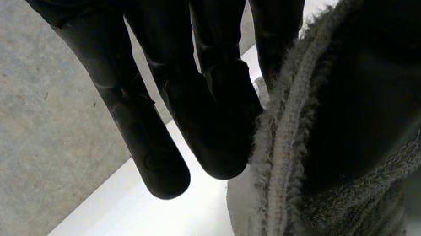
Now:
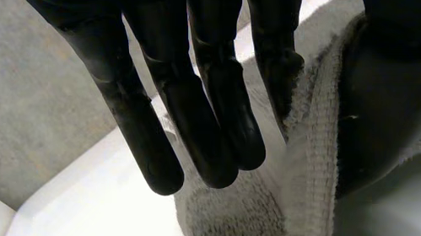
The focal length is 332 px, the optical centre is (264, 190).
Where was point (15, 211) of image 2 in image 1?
out of view
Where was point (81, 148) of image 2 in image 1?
[47, 226]
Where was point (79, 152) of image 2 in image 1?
[46, 231]
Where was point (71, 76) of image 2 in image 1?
[30, 149]
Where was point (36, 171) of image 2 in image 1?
out of view
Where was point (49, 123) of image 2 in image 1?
[7, 204]
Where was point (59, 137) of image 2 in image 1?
[20, 218]
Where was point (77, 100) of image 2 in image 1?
[39, 175]
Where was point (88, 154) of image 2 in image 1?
[55, 233]
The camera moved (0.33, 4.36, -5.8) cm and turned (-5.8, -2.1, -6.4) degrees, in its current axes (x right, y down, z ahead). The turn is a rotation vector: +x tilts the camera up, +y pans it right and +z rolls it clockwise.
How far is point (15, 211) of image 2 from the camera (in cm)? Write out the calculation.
Same point in image 1: out of view, so can't triangulate
Estimated depth ≈ 58.3 cm
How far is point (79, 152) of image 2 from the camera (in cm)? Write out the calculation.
Same point in image 1: (46, 231)
Lens distortion: small
With the camera's turn undone = (46, 231) rotated by (5.8, 2.1, 6.4) degrees = (62, 174)
Disparity in y = 174 − 152 = 22 px
Pixels from centre = 174 − 190 = -16 px
Depth = (focal length × move down − pixels from centre × move ahead) ÷ disparity = (332 × 4.36 − (-16) × (-5.8)) ÷ 22 = (1447.52 − 92.8) ÷ 22 = 1354.72 ÷ 22 = 61.6 cm
